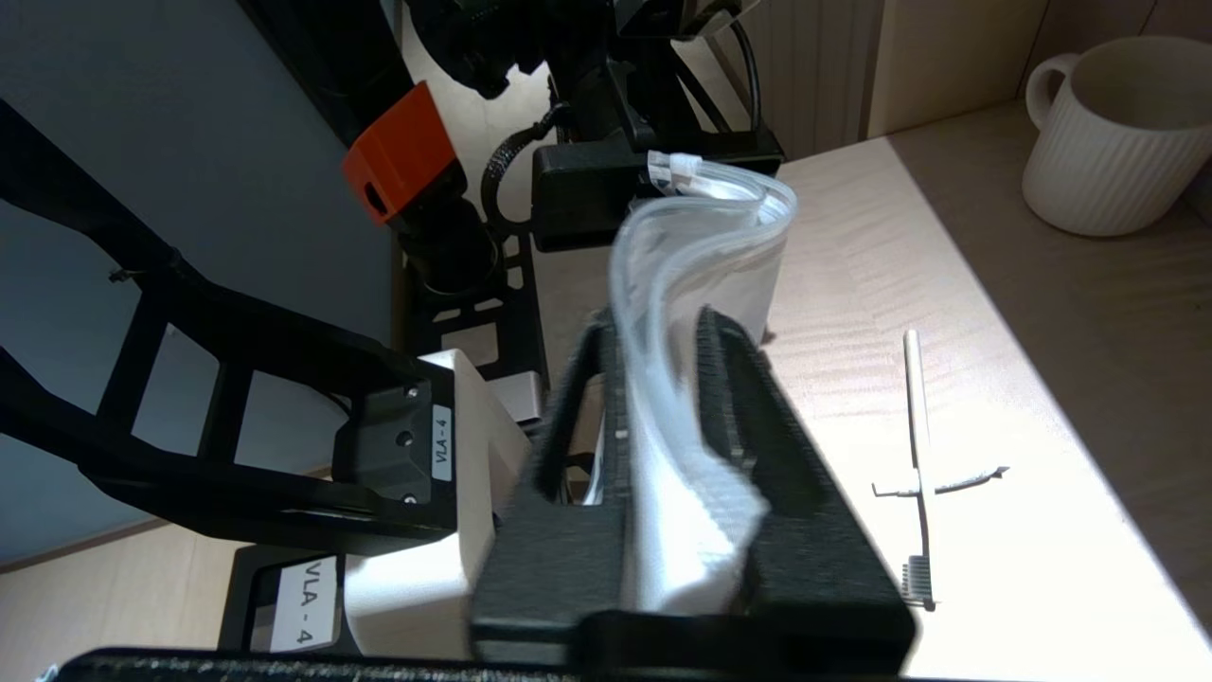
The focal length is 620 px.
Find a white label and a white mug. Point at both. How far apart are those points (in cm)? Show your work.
White label: pixel (439, 470), depth ≈ 29.5 cm
White mug: pixel (1121, 150), depth ≈ 36.8 cm
Difference across the image ≈ 42.9 cm
Depth difference = 36.8 − 29.5 = 7.3 cm
Straight-line distance = √(difference across the image² + depth difference²) = √(42.9² + 7.3²) = 43.5 cm
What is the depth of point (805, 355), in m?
0.43
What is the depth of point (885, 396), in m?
0.40
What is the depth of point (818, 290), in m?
0.46
